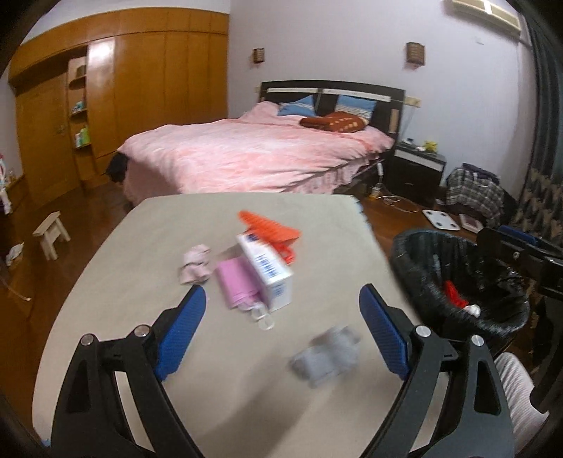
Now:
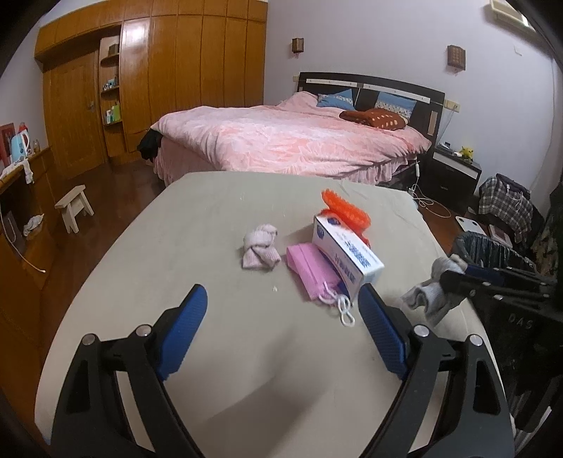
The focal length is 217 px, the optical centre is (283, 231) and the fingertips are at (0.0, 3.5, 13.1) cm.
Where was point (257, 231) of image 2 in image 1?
[189, 252]
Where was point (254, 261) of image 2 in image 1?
[188, 277]
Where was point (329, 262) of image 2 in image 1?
[249, 274]
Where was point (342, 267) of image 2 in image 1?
[257, 278]
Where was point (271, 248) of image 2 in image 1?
[201, 266]
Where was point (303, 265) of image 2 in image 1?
[227, 278]
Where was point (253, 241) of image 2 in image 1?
[188, 260]
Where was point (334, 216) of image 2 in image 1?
[256, 232]
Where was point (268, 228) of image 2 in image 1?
[201, 247]
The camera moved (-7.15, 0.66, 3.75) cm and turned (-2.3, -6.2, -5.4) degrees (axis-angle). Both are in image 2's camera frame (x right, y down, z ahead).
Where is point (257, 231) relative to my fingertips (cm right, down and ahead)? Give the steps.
In image 1: (189, 252)
Lens distortion: too large to triangulate
Depth by eye ~ 26.7 cm
Right of the camera = (x - centre x) * depth / focal length = (257 - 283) * 26.7 / 217 = -3.2 cm
Down from the camera = (y - centre y) * depth / focal length = (231 - 231) * 26.7 / 217 = 0.0 cm
From the fingertips = (right, down, depth) - fingertips = (-3.2, 0.0, 26.7) - (0.0, 3.5, 13.1) = (-3.2, -3.5, 13.6) cm
Is that point where the fingertips would close? no
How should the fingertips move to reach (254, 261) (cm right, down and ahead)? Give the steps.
In image 1: (188, 277)
Lens distortion: too large to triangulate
Depth by eye ~ 25.7 cm
Right of the camera = (x - centre x) * depth / focal length = (254 - 283) * 25.7 / 217 = -3.4 cm
Down from the camera = (y - centre y) * depth / focal length = (261 - 231) * 25.7 / 217 = 3.6 cm
From the fingertips = (right, down, depth) - fingertips = (-3.4, 3.6, 25.7) - (0.0, 3.5, 13.1) = (-3.4, 0.1, 12.6) cm
Is that point where the fingertips would close? no
